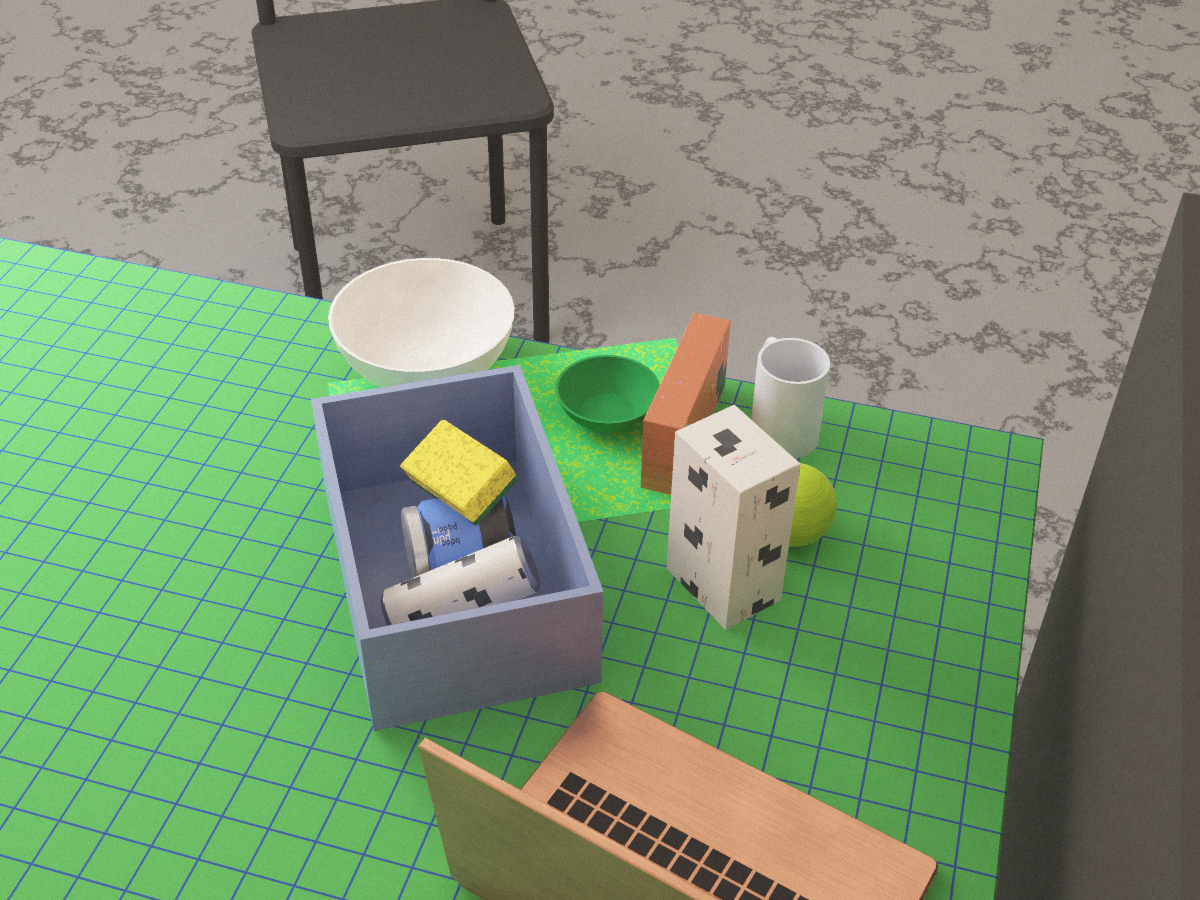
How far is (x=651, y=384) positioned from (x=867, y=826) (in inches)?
21.47

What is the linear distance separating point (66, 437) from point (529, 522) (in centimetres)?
49.3

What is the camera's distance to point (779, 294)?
2733 millimetres

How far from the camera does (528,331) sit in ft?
8.675

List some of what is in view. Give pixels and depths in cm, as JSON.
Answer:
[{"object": "bowl", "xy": [606, 392], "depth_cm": 158.1}, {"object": "sponge", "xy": [460, 471], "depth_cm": 133.4}]

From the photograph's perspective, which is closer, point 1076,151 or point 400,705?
point 400,705

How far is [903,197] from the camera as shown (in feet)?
9.757

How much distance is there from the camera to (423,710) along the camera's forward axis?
1.261 m

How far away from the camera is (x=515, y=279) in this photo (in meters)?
2.757

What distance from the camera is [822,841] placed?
117.6cm

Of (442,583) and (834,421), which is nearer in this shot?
(442,583)

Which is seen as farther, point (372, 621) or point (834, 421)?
point (834, 421)

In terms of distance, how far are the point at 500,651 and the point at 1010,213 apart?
2022 mm

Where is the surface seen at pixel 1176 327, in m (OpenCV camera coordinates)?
(0.472, -0.100, 1.221)

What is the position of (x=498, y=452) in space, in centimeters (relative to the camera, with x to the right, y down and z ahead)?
(-10.1, 0.2, 148.9)

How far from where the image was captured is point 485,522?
52.68 inches

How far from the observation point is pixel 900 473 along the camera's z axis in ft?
4.930

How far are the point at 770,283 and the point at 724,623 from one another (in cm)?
150.1
